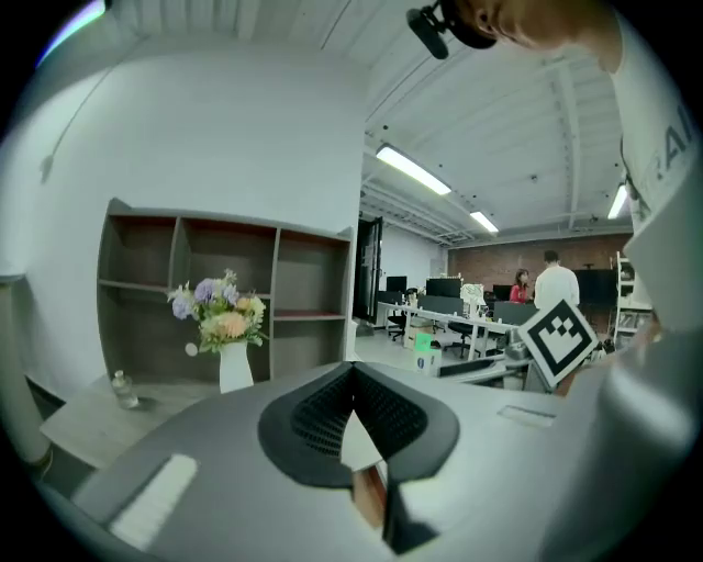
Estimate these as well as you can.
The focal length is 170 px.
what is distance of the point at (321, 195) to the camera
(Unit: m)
about 0.655 m

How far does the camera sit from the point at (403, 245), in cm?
about 395.1 cm

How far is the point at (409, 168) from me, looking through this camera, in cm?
about 157.0 cm

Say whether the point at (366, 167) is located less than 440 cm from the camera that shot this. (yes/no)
yes

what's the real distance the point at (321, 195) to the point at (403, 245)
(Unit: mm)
about 3637 mm

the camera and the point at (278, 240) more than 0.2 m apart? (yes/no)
yes

